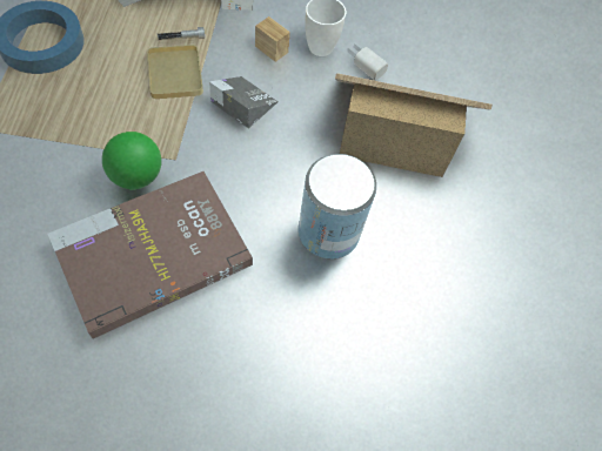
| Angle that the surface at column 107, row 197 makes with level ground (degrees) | 0° |
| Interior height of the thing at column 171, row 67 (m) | 0.008 meters |
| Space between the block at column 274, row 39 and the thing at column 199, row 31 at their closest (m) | 0.069 meters |
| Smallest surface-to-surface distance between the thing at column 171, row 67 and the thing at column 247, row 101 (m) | 0.017 meters |
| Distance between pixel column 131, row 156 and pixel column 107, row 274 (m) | 0.131 meters |
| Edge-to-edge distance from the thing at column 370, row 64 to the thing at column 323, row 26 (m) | 0.016 meters |
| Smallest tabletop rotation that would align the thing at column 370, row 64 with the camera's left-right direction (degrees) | 46° |
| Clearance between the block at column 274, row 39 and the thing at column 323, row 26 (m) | 0.022 meters |
